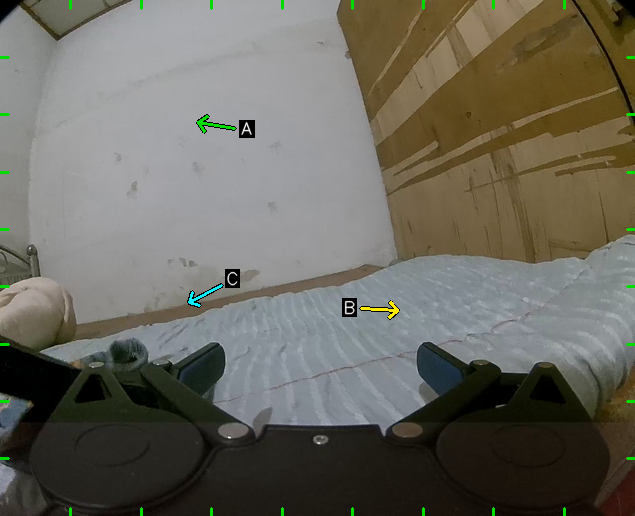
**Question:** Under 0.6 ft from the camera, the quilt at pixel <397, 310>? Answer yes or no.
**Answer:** No

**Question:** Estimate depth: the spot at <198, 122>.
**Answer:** Around 4.6 ft

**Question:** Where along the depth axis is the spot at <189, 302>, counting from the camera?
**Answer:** Around 4.8 ft

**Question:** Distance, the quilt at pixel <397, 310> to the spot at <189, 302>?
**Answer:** Around 4.3 ft

